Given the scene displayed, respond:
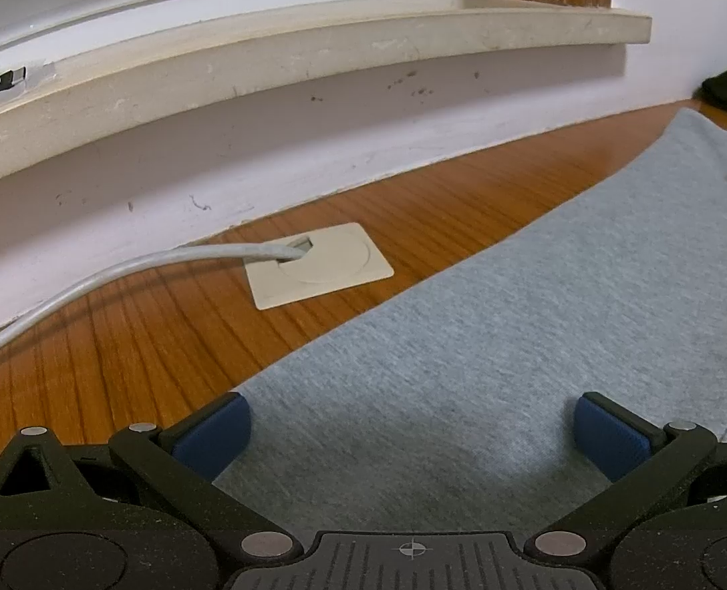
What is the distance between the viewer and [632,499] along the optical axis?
66 mm

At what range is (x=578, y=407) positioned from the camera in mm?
127

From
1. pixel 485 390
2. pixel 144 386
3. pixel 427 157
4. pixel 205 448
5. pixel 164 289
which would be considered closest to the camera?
pixel 205 448

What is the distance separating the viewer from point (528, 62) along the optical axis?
342 millimetres

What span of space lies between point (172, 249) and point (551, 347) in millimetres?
186

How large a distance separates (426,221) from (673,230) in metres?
0.134

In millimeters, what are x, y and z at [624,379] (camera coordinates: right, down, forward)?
(84, 28, 145)

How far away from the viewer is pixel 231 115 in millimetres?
245

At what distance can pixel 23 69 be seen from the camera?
0.176 metres

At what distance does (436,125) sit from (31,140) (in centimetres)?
25.2

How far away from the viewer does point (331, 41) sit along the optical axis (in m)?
0.214

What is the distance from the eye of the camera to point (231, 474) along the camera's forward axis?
134 millimetres

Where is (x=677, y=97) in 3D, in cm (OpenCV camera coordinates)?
(38.8, -24.8, 49.9)

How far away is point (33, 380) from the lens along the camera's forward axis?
188mm

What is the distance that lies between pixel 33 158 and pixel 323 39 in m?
0.140

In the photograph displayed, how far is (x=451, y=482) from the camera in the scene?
12.6cm

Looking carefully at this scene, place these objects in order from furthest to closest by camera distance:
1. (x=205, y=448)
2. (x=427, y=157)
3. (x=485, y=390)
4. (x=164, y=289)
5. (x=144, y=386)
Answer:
(x=427, y=157)
(x=164, y=289)
(x=144, y=386)
(x=485, y=390)
(x=205, y=448)

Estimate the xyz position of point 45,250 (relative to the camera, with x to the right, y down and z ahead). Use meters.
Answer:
(-0.165, -0.021, 0.218)

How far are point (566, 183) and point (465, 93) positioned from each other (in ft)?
0.310

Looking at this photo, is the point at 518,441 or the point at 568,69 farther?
the point at 568,69

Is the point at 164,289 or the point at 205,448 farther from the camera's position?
the point at 164,289

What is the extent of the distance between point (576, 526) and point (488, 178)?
0.915 ft

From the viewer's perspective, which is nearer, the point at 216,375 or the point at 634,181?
the point at 216,375
